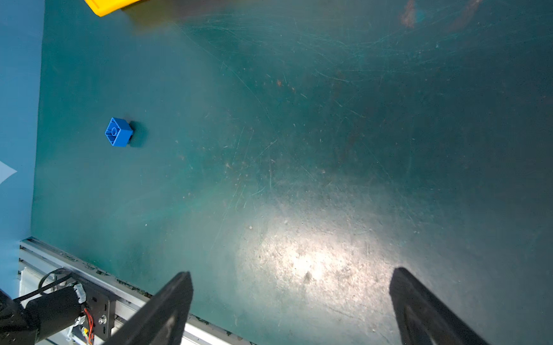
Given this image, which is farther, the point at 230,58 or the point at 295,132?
the point at 230,58

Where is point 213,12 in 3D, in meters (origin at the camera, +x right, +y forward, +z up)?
(-0.084, 0.281, 0.202)

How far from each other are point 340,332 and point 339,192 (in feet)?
0.42

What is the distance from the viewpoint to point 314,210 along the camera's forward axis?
0.22 metres

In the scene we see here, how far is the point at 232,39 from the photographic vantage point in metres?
0.27

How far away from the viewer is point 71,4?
1.506ft

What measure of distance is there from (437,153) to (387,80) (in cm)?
7.4

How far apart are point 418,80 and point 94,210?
0.54 m

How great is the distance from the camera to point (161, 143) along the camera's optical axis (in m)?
0.33

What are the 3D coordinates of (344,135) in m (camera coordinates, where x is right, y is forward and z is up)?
(0.067, 0.208, 0.035)

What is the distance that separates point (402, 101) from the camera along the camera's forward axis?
18.5 centimetres

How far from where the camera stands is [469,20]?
16.2 cm

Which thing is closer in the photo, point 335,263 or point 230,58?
point 335,263

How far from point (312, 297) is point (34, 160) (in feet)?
2.34

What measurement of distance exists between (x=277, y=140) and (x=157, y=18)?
284 mm

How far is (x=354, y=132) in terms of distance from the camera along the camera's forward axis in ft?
0.67

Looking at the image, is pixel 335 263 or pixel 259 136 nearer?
pixel 335 263

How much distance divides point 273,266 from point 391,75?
218 mm

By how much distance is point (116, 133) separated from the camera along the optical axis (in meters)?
0.35

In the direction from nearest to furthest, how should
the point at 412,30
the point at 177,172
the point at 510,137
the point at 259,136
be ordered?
the point at 510,137 < the point at 412,30 < the point at 259,136 < the point at 177,172

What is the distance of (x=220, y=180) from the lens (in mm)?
278

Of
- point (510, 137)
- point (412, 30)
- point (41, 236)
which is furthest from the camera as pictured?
point (41, 236)

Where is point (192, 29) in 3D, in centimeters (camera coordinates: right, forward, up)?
(-11.8, 29.8, 19.0)
